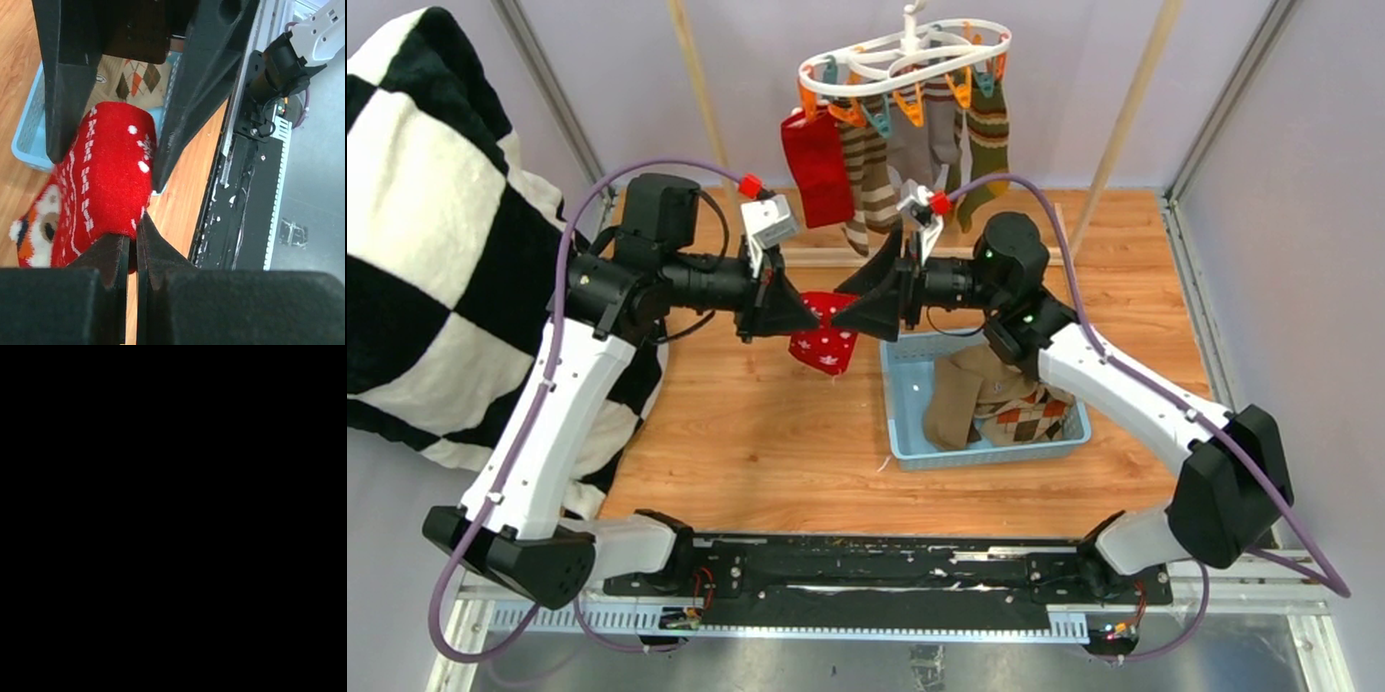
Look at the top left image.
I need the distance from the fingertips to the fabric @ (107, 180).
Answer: 0.034 m
